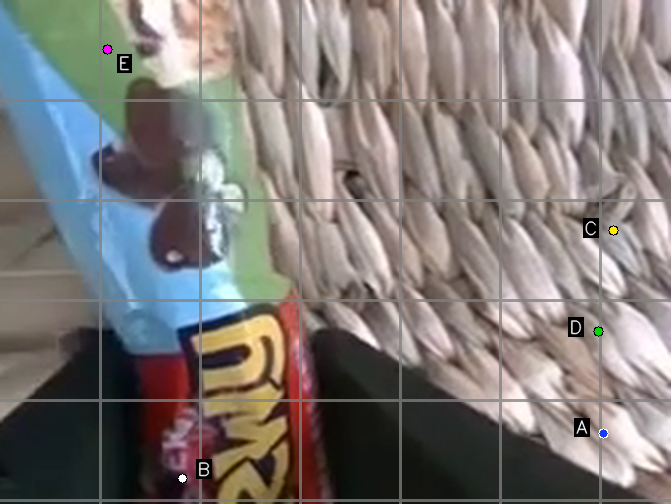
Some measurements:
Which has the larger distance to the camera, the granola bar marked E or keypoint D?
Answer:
Farther: keypoint D
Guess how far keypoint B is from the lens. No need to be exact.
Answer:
Around 3 inches.
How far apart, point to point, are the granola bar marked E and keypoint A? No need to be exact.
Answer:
They're about 3 inches apart.
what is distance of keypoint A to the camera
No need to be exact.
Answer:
Depth: 5 inches.
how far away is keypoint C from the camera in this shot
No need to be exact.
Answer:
Around 4 inches.
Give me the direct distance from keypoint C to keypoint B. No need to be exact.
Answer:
Best guess: 2 inches.
